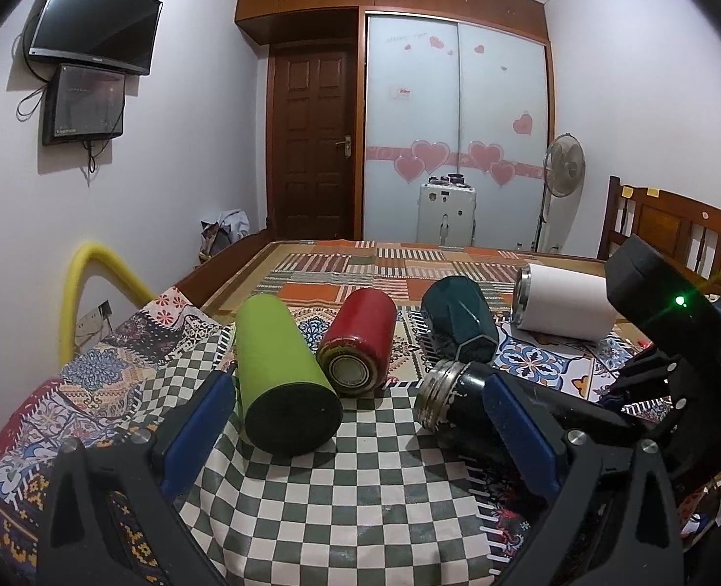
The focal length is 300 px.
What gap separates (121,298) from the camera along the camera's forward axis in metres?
1.035

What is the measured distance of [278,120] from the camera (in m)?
2.414

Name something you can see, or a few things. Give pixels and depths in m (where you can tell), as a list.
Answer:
- checkered cloth (355, 500): 0.149 m
- yellow foam bar (93, 251)
- black cup (451, 403): 0.162 m
- red cup (357, 347): 0.224 m
- green cup (282, 378): 0.168 m
- white cup (561, 308): 0.288 m

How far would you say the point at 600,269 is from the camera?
1214 millimetres

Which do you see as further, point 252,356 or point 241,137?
point 241,137

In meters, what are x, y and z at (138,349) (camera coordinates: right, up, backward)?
(-0.379, -0.097, -0.402)

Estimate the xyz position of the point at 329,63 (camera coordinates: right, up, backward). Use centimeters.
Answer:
(-28.7, 211.4, -215.7)

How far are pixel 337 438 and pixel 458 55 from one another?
96.35 inches

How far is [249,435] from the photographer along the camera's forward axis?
0.527 feet

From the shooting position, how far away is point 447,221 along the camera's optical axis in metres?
1.786

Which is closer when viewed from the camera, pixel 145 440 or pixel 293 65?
pixel 145 440

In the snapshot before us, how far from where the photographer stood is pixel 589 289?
0.904ft

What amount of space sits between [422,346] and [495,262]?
3.414ft

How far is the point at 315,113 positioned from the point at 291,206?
929mm

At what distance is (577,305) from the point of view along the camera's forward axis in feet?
0.915

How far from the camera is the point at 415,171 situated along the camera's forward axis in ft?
6.659

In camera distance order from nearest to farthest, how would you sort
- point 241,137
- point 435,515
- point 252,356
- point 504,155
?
point 435,515 → point 252,356 → point 504,155 → point 241,137

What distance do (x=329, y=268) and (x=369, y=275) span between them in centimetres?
15.8
